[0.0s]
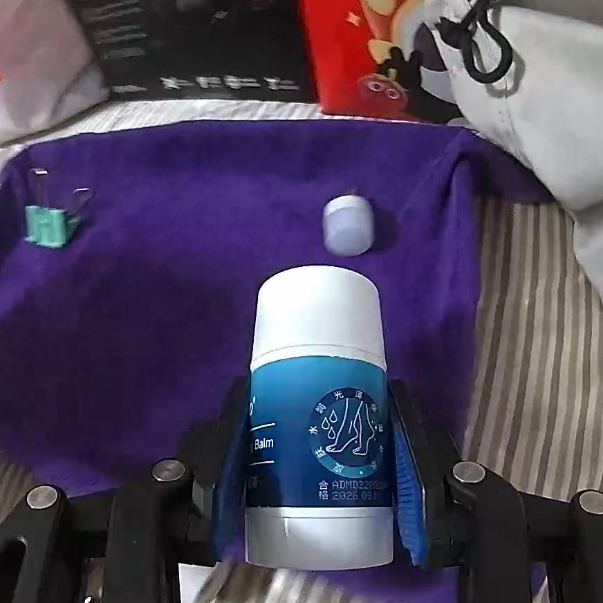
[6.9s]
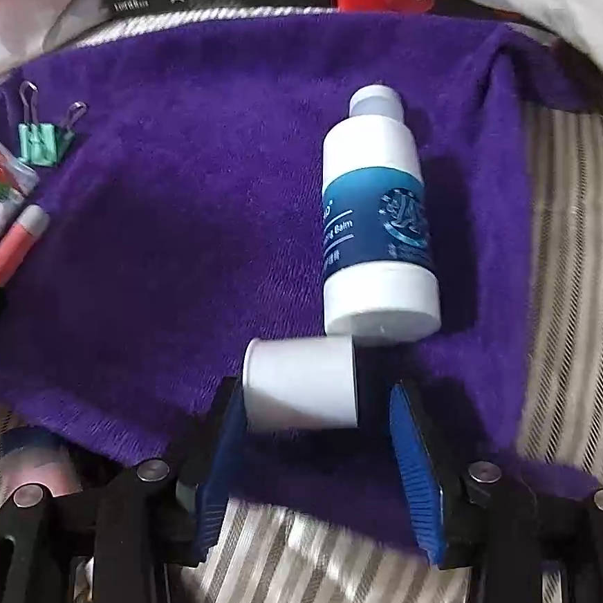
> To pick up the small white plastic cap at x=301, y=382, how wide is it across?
roughly 3.3 centimetres
